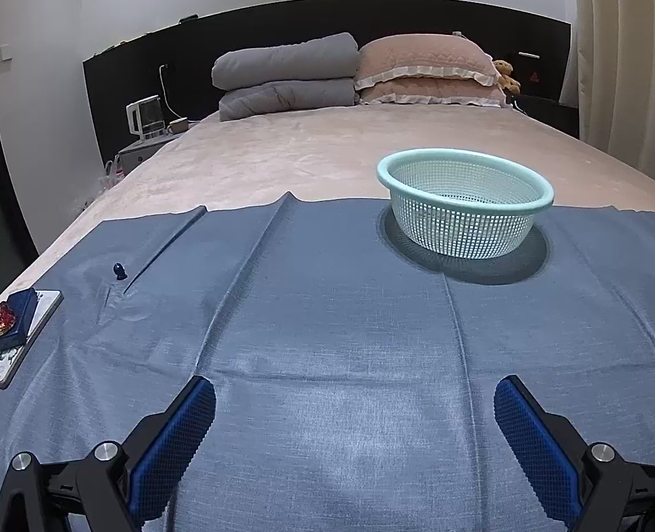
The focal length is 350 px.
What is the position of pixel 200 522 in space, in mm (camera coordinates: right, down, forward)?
(-83, 158, 164)

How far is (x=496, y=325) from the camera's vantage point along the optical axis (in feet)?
0.881

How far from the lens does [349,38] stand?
1310mm

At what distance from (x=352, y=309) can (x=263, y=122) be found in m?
1.062

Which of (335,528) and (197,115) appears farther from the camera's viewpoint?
(197,115)

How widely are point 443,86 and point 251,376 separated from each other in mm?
1513

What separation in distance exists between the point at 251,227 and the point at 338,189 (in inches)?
6.15

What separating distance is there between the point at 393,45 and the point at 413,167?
1259mm

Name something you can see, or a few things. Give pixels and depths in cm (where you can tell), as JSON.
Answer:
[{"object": "kettle", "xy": [144, 118], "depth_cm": 152.4}, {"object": "red-and-gold jewel", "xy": [0, 316]}, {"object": "white card", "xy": [1, 366]}, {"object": "mint-green mesh basket", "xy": [465, 210]}, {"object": "blue cloth", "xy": [354, 343], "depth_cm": 26.9}]

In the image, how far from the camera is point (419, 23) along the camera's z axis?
147.8 centimetres

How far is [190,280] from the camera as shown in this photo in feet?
1.196

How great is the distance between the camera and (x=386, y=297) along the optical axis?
1.027 feet

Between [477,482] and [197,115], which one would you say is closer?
[477,482]

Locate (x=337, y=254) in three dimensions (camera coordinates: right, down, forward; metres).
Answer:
(0.011, -0.013, 0.376)

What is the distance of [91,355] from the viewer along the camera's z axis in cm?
27.3

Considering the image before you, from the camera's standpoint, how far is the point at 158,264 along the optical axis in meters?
0.401

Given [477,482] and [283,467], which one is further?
[283,467]

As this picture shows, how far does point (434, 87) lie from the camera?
53.25 inches
